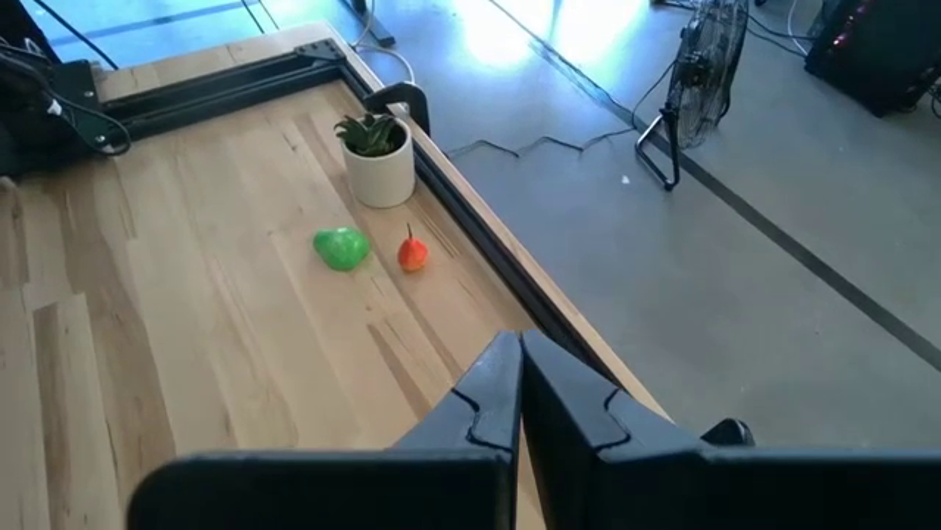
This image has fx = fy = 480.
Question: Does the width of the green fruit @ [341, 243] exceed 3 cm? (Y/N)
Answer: Y

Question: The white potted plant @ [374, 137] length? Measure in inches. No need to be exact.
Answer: Around 4 in, longest side.

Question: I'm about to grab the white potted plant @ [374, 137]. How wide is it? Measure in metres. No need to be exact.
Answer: I'd say 0.07 m.

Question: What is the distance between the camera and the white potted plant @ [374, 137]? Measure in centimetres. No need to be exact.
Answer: Roughly 50 cm.

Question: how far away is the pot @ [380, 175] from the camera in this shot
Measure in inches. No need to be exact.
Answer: Roughly 20 in.

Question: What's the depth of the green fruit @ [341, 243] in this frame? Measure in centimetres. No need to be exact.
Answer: 49 cm from the camera.

